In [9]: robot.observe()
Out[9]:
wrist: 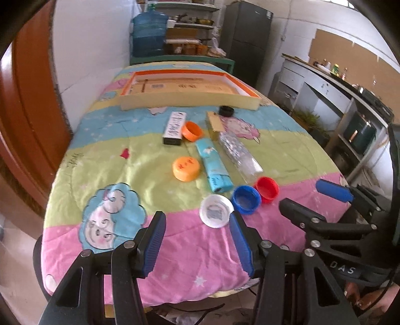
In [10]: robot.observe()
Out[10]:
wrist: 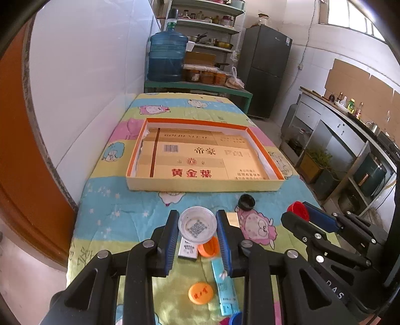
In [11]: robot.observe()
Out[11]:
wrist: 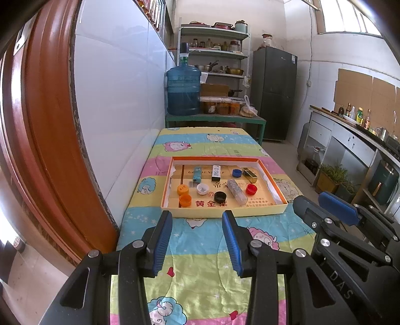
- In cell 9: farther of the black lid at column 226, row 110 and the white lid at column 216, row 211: the black lid
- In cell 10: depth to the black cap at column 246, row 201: 258 mm
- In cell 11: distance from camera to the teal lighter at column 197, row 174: 446 mm
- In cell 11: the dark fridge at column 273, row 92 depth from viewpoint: 1763 mm
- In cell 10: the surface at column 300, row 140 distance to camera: 1352 mm
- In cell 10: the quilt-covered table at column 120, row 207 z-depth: 217 mm
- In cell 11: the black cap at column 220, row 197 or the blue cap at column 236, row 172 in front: the black cap
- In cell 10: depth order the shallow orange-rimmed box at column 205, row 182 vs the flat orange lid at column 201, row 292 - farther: the shallow orange-rimmed box
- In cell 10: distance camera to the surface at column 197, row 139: 383 mm
